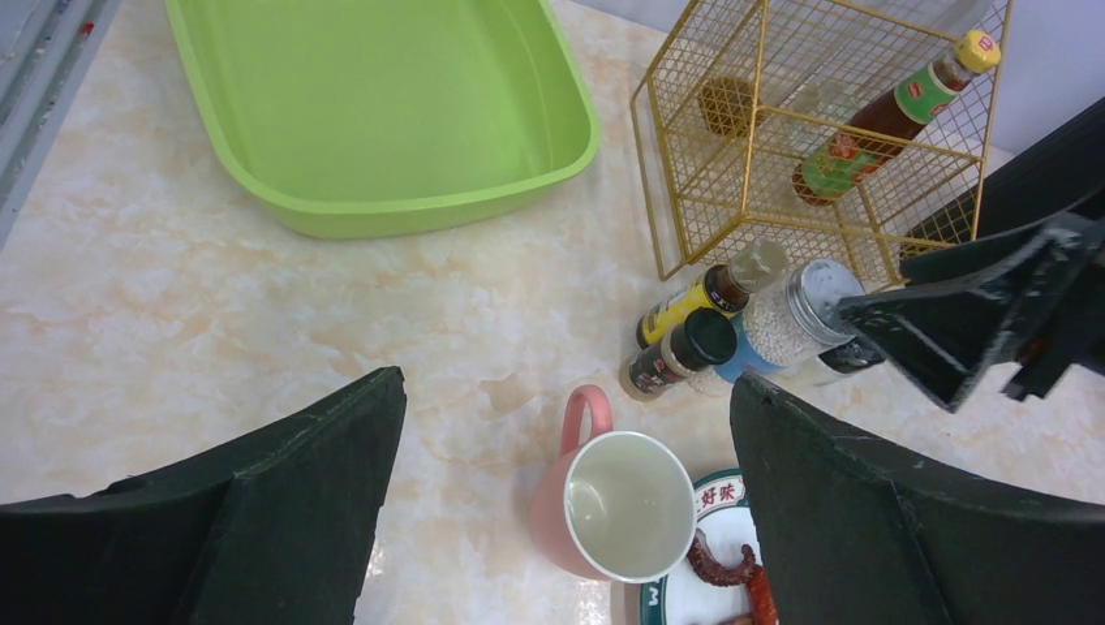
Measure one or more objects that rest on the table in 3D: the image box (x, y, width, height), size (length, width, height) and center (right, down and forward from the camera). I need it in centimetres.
- pink mug: [530, 385, 166, 198], [10.0, 8.9, 10.3], [2.8, 11.9, 35.9] cm

